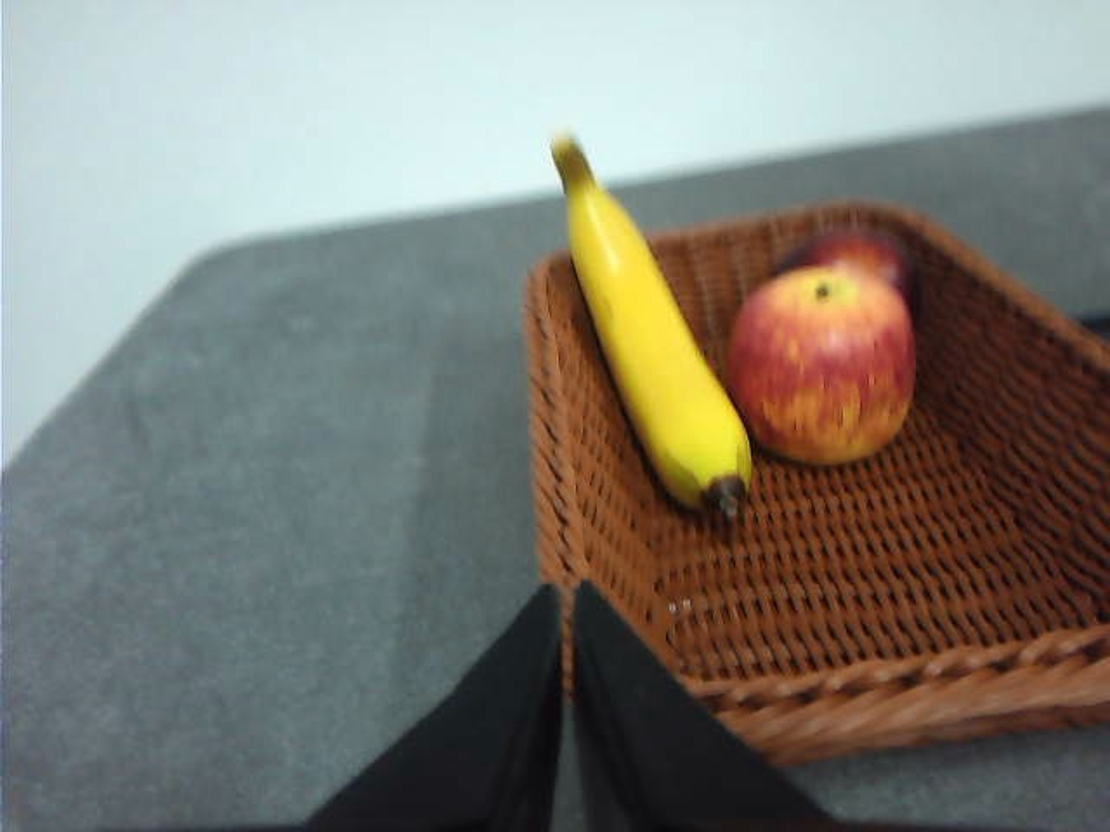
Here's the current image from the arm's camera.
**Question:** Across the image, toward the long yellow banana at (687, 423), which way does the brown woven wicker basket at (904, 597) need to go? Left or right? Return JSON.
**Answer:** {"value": "left"}

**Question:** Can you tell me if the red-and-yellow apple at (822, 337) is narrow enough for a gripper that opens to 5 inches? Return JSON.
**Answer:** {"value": true}

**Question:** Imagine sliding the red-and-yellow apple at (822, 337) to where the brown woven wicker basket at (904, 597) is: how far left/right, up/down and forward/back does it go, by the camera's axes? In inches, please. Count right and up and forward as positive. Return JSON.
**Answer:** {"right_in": 1, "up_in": -3, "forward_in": -1}

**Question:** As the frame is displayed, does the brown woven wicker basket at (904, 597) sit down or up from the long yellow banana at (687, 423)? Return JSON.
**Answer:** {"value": "down"}

